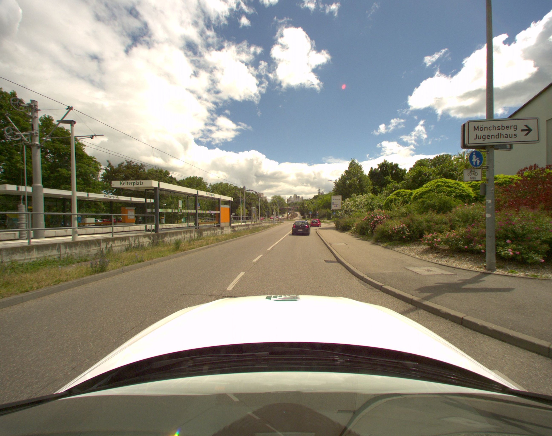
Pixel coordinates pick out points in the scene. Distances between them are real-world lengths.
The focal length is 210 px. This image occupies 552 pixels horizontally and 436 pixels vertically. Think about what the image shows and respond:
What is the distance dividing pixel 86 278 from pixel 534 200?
13243 mm

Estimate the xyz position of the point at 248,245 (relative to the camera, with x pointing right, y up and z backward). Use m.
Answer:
(-1.82, -1.65, -12.09)

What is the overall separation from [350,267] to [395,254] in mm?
3047

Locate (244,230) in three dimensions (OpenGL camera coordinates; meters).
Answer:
(-3.84, -1.43, -22.30)

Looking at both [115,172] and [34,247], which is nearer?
[34,247]

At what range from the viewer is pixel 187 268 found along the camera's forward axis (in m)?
6.37

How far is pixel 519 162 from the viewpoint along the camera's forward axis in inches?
868

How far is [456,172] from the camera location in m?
23.5

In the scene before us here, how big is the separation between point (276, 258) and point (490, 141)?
6.98 m

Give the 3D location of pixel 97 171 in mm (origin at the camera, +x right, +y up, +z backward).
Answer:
(-22101, 5426, -24985)

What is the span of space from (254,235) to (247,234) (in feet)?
2.21

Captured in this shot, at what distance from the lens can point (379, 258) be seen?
727 cm

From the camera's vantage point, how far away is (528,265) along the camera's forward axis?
16.9 ft

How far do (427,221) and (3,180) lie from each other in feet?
98.5

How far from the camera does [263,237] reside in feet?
57.6

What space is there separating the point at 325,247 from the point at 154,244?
8.86 metres

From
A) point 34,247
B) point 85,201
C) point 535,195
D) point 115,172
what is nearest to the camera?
point 34,247

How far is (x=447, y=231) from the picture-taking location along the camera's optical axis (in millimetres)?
7346

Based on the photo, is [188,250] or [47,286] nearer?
[47,286]

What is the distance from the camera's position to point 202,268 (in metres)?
6.37

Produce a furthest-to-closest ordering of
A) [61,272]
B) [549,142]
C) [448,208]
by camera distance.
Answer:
[549,142] > [448,208] > [61,272]

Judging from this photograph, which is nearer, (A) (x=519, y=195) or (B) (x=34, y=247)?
(B) (x=34, y=247)

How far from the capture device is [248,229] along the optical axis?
24888mm
